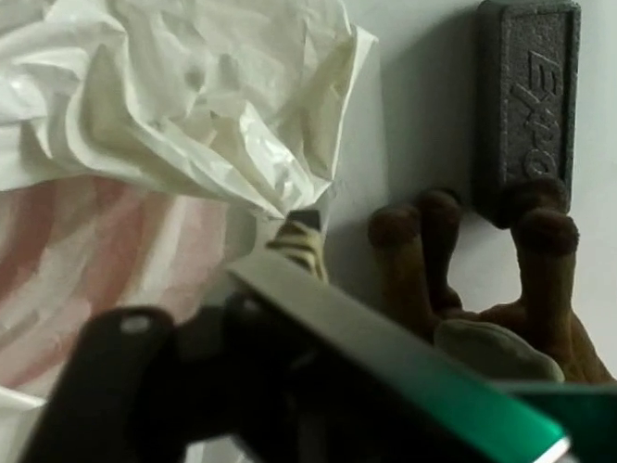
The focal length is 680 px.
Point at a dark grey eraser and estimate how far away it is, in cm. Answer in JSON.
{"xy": [533, 90], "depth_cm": 36.6}
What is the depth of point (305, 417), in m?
0.098
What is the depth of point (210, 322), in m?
0.115
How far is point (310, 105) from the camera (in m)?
0.315
